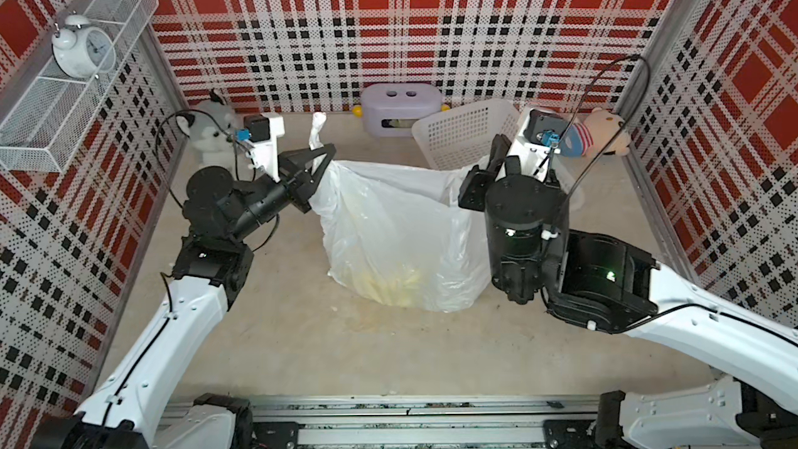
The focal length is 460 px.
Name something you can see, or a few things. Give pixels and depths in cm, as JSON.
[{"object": "white wire mesh shelf", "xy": [44, 127], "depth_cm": 70.0}, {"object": "white alarm clock", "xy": [83, 50], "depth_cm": 70.8}]
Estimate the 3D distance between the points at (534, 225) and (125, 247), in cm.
94.0
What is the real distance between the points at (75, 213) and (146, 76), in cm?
39.5
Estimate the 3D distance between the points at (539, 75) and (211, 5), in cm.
81.9
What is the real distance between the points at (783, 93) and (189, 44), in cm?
119.6
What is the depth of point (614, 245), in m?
0.43
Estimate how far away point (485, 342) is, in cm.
86.7
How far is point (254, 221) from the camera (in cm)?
63.0
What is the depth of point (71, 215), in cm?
82.7
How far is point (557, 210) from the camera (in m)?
0.38
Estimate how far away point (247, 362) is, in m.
0.85
